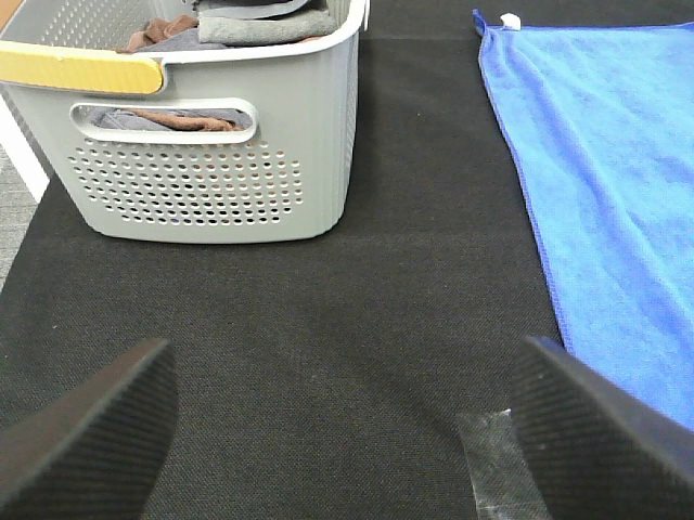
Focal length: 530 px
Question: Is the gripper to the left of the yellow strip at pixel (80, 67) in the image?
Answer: no

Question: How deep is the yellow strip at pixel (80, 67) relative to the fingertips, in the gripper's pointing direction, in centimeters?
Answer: 23.0

